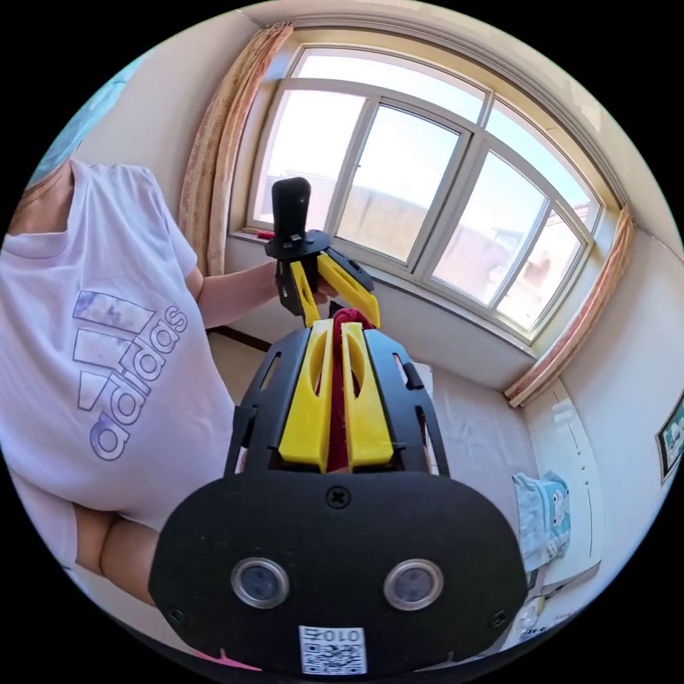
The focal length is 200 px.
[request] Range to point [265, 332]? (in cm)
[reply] 200.1 centimeters.
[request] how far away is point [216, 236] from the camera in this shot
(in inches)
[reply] 49.9 inches.
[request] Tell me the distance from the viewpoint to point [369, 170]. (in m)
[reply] 1.164 meters.
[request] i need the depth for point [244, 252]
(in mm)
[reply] 1528 millimeters.
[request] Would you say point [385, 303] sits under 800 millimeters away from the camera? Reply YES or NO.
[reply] NO.
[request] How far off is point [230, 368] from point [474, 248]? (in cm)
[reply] 257.4 centimeters.
